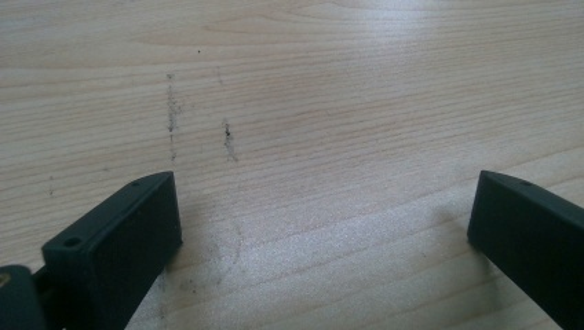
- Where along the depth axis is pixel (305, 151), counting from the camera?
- It's roughly 4.4 in from the lens.
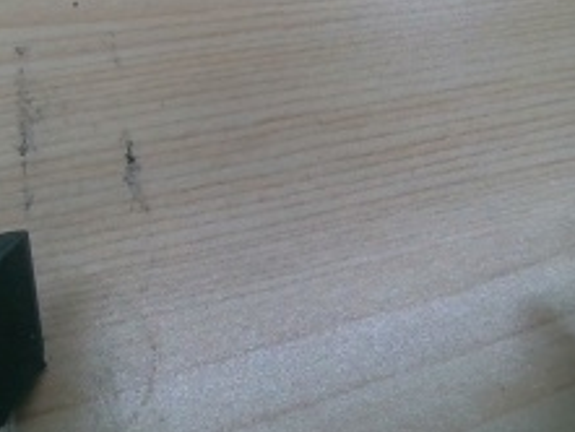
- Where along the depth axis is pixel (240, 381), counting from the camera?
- It's roughly 3.8 in from the lens.
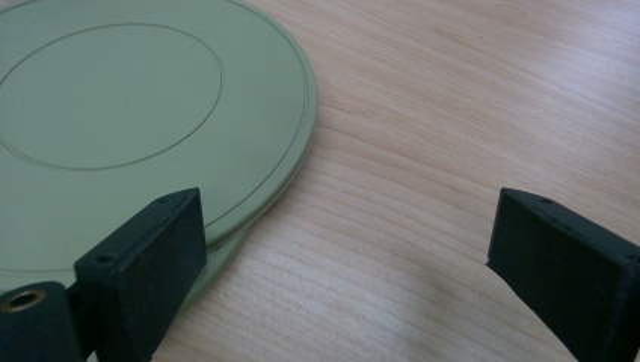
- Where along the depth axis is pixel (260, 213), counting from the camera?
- It's roughly 4.3 in from the lens.
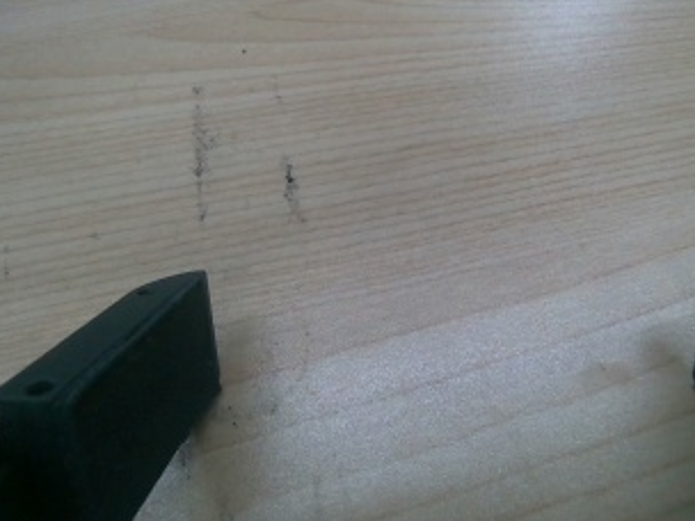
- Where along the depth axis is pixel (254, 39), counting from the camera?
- It's roughly 5.6 in from the lens.
